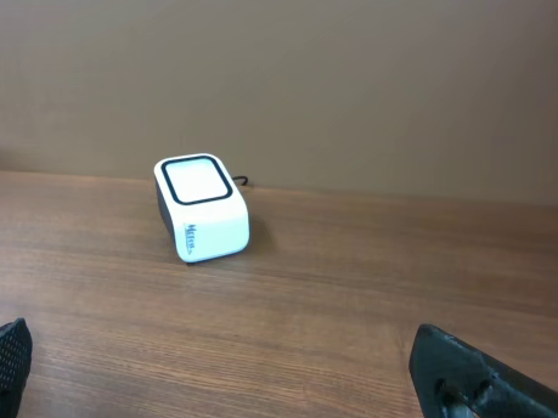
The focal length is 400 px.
Operator: gripper goes 730 mm forward, fingertips short of the white scanner? True or false?
Robot: False
Operator: For horizontal alignment with the stationary gripper, must the white scanner be moved to the left? True or false?
Robot: False
